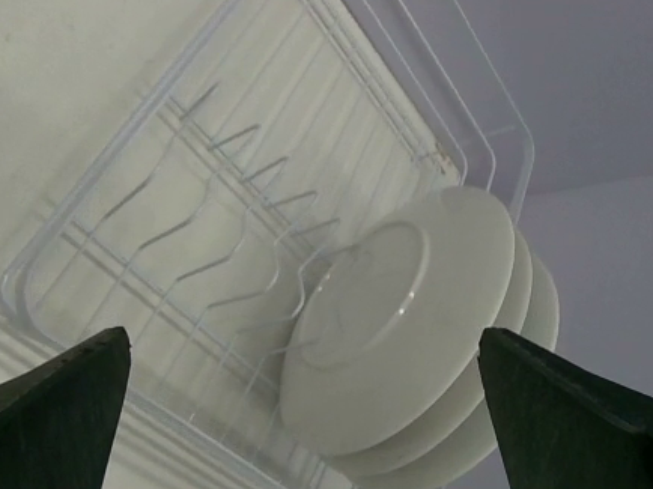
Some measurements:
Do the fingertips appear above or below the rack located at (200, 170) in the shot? Below.
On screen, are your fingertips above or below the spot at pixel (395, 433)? Above.
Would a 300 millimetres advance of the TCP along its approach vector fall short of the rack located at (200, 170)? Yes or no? No.
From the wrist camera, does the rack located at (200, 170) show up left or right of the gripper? Left.
